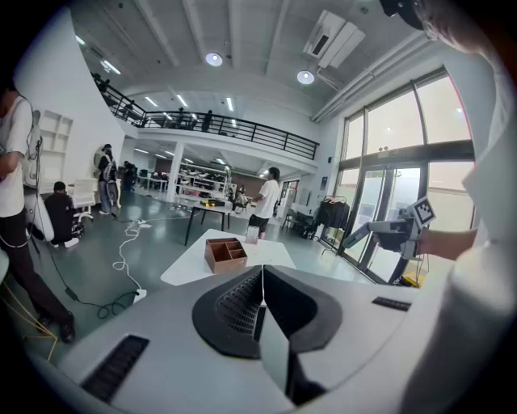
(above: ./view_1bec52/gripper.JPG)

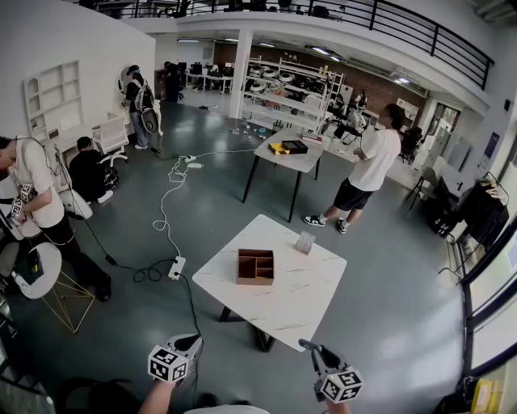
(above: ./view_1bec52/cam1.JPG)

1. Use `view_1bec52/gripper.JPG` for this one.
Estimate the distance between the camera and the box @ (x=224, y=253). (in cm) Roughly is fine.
Around 65 centimetres
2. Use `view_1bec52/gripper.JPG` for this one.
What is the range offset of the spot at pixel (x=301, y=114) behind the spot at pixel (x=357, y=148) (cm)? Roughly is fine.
Around 144 centimetres
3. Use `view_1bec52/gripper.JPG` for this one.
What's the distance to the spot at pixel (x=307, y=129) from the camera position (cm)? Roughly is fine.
Around 451 centimetres
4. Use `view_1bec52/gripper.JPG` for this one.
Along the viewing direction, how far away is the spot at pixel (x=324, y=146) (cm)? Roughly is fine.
Around 420 centimetres
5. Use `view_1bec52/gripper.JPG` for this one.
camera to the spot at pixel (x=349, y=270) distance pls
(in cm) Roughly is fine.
Around 217 centimetres
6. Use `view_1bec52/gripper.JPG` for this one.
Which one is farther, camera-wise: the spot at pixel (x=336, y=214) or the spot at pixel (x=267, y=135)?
The spot at pixel (x=267, y=135)
